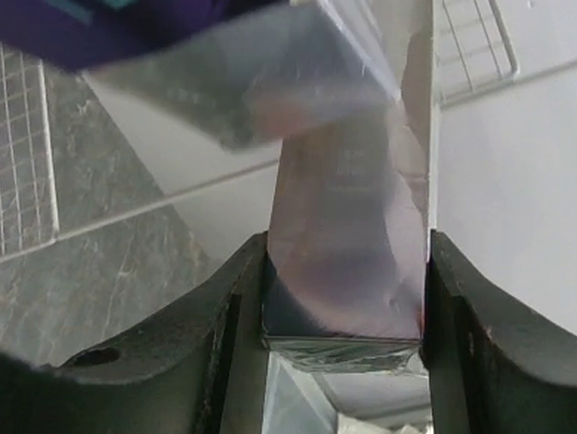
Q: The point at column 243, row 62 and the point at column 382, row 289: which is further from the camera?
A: the point at column 382, row 289
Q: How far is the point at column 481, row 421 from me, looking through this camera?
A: 72 mm
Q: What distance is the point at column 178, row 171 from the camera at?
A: 558 mm
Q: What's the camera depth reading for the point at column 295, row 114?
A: 105 mm
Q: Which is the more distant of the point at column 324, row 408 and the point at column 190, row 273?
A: the point at column 324, row 408
